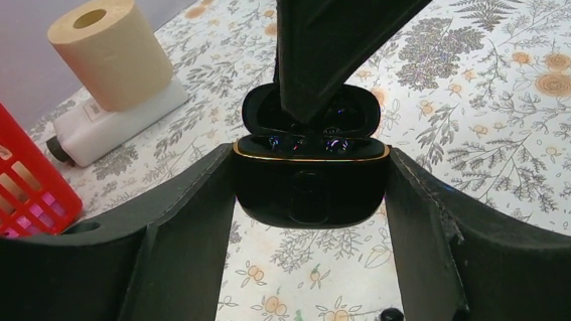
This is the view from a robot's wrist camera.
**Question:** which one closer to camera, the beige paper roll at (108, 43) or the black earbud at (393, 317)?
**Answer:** The black earbud

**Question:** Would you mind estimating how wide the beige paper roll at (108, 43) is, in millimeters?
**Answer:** 101mm

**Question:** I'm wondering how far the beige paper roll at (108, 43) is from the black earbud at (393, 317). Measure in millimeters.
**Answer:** 399mm

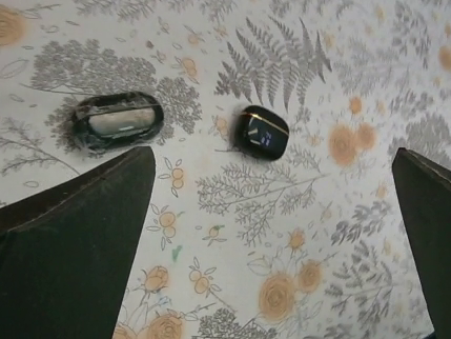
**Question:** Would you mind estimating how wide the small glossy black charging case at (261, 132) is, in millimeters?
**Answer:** 53mm

